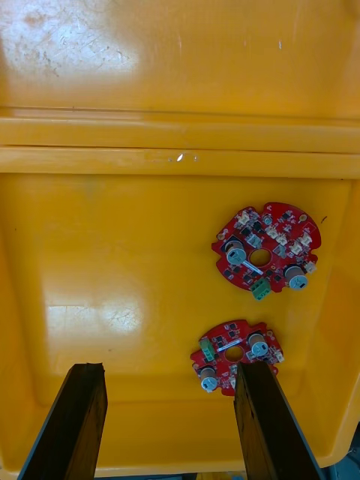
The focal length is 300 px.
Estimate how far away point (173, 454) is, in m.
0.291
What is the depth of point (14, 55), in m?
0.204
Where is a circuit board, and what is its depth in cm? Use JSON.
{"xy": [217, 343], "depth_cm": 30.1}
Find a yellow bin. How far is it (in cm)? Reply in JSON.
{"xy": [119, 159], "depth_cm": 17.1}
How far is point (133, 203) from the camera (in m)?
0.245
